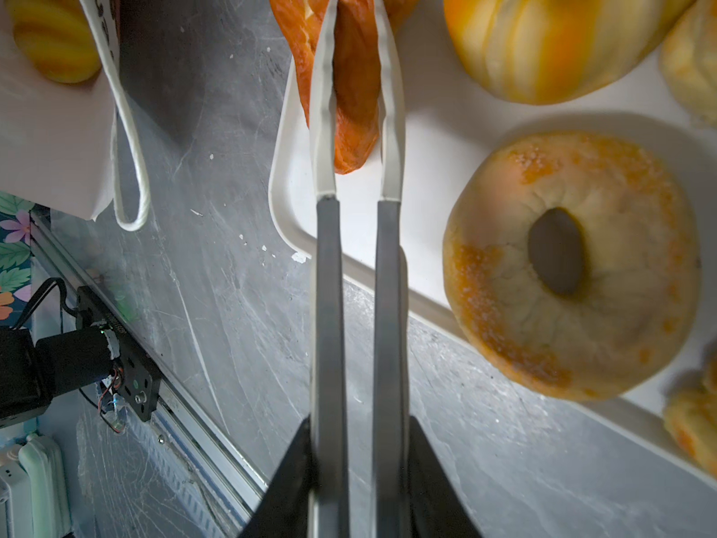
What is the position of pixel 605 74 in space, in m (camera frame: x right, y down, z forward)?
(0.087, -0.064, 0.104)

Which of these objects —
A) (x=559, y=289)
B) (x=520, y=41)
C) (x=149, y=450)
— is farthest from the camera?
(x=149, y=450)

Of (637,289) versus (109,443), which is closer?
(637,289)

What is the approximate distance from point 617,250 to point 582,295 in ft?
0.070

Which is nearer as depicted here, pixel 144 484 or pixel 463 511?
pixel 463 511

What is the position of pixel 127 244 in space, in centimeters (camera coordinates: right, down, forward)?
(-26.8, -2.8, 34.8)

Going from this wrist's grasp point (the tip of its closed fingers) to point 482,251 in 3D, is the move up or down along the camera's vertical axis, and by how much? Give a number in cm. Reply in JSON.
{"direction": "up", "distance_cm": 5.4}

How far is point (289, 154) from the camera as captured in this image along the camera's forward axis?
20.2cm

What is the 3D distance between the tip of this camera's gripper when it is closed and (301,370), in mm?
143

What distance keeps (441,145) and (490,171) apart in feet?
0.147

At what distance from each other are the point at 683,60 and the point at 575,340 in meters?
0.086

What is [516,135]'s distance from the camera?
5.39 inches

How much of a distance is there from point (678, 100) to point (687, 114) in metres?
0.016

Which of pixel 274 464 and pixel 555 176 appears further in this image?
pixel 274 464

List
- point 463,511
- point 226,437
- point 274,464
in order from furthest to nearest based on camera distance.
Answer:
1. point 226,437
2. point 274,464
3. point 463,511

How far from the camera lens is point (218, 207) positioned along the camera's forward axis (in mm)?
255

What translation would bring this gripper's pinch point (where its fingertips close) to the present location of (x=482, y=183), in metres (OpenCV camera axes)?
(0.050, -0.080, 0.023)

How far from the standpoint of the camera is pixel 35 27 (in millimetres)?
211

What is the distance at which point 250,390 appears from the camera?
26.6 cm

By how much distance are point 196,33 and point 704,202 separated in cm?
33.0

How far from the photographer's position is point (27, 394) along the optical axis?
11.36 inches

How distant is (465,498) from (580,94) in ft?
0.653

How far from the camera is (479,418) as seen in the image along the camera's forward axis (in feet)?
0.548

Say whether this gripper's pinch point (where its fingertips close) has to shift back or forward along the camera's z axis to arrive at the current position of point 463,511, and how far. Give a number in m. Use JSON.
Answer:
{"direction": "back", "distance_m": 0.033}

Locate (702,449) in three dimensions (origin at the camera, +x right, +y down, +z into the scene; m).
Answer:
(0.119, 0.058, 0.106)

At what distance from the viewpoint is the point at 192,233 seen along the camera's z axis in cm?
28.0

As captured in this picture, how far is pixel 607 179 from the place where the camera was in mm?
98
